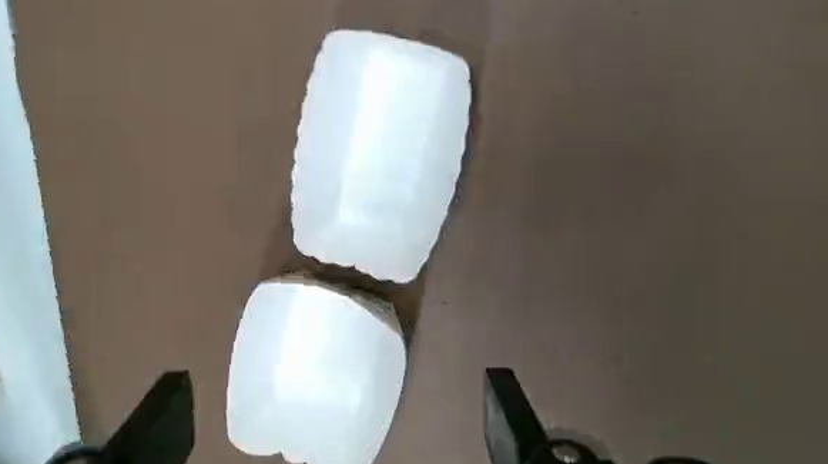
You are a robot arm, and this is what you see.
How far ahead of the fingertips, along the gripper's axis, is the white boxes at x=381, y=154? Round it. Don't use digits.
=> fourteen centimetres
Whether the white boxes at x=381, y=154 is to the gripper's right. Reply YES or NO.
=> YES
